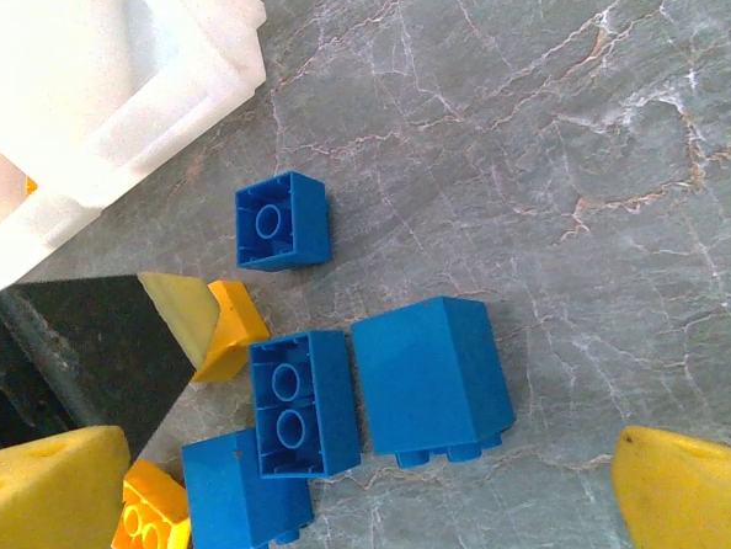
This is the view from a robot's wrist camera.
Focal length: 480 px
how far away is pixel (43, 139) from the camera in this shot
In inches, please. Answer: Roughly 9 inches from the viewpoint.
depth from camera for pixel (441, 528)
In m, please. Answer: 0.15 meters or so.
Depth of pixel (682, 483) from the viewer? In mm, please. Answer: About 74 millimeters.
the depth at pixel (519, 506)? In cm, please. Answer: Approximately 14 centimeters.
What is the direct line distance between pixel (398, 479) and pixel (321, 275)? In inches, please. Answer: It comes to 3 inches.
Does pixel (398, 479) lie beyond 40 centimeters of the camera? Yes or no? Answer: No.
